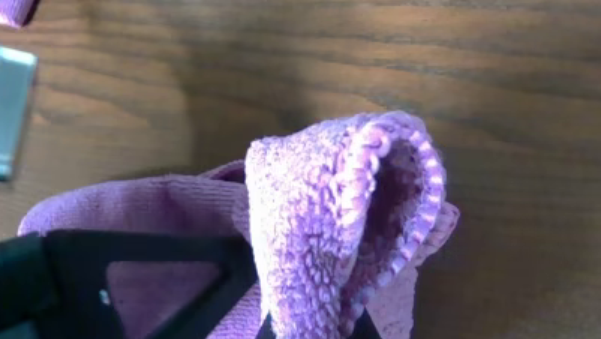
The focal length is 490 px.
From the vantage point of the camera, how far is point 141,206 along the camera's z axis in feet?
0.702

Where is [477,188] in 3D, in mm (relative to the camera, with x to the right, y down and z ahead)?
(66, 7, 179)

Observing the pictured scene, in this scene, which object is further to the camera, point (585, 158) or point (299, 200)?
point (585, 158)

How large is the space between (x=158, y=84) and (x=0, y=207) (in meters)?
0.139

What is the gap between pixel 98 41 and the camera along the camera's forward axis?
0.291m

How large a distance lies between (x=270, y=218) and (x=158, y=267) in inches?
4.60

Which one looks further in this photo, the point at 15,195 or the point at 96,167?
the point at 15,195

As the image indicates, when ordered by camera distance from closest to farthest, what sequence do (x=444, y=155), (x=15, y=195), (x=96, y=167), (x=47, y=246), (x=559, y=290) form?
(x=47, y=246)
(x=559, y=290)
(x=444, y=155)
(x=96, y=167)
(x=15, y=195)

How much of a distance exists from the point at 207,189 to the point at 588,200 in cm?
14.4

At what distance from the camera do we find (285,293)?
0.077 metres

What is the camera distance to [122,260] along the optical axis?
0.523 feet

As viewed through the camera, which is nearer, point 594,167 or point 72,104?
point 594,167

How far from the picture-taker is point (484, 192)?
0.178 meters

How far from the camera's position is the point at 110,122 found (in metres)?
0.275

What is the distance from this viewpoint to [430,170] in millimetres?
86

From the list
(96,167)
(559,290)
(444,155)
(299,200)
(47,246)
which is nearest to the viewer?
(299,200)

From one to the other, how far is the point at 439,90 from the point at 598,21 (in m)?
0.060

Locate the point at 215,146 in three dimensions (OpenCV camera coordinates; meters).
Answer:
(-0.042, -0.012, 0.238)

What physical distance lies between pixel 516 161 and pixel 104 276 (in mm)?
145

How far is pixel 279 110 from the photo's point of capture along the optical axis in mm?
224

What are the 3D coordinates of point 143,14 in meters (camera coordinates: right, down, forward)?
(-0.091, -0.089, 0.277)

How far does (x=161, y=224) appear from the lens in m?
0.212

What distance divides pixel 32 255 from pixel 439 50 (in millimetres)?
159
